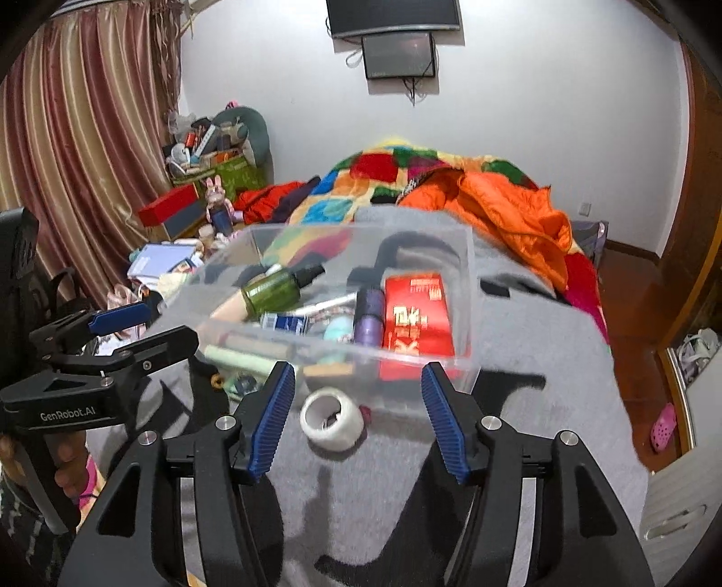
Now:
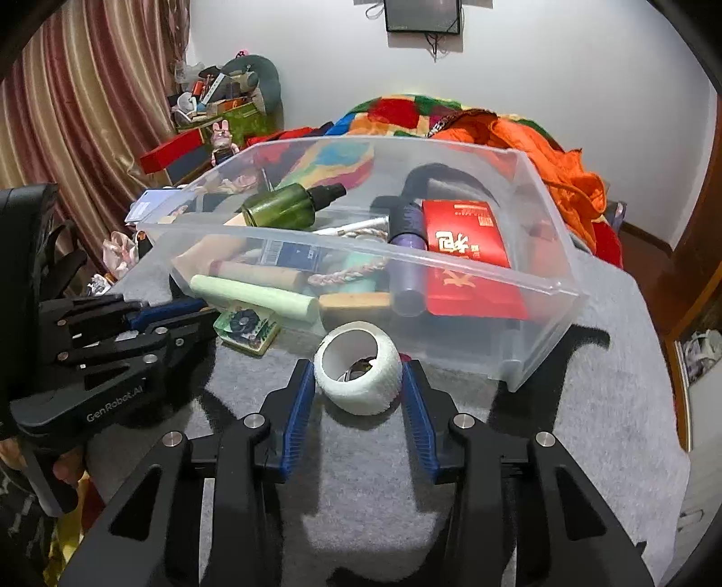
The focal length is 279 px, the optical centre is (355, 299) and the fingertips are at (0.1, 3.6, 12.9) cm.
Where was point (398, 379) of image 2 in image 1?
[359, 424]
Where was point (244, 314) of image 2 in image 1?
[245, 378]
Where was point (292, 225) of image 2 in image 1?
[282, 303]
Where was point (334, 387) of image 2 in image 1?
[313, 433]
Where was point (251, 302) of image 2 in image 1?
[252, 369]
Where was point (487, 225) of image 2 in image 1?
[436, 297]
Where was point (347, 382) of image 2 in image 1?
[322, 430]
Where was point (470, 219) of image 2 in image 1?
[422, 294]
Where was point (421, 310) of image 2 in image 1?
[375, 377]
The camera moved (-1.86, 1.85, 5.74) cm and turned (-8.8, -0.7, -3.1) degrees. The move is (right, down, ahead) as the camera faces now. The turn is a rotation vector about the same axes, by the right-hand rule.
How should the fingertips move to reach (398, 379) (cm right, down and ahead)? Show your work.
In image 1: (359, 424)
Lens distortion: small
Corrected for the turn = (359, 424) rotated by (8.8, 0.7, 3.1) degrees = (357, 376)
Shift in x = 357 - 398 = -41 px
Pixels from centre = 357 - 355 = 2 px
Depth = (focal length * move right - pixels from centre * move ahead) / shift = (279 * (-1.86) - 2 * 5.74) / (-41) = (-518.94 - 11.48) / (-41) = -530.42 / (-41) = 12.9 cm
Right of the camera ≈ 2.1 cm
Down from the camera ≈ 3.8 cm
From the fingertips = (right, down, depth) - fingertips = (2.1, 3.8, 12.9) - (0.1, 3.6, 12.9) = (2.0, 0.2, 0.0) cm
Between the fingers? yes
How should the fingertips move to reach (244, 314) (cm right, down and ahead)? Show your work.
In image 1: (245, 378)
Lens distortion: too large to triangulate
Estimated depth ≈ 16.3 cm
Right of the camera ≈ -6.8 cm
Down from the camera ≈ 0.9 cm
From the fingertips = (right, down, depth) - fingertips = (-6.8, 0.9, 16.3) - (0.1, 3.6, 12.9) = (-6.9, -2.7, 3.4) cm
Between the fingers? no
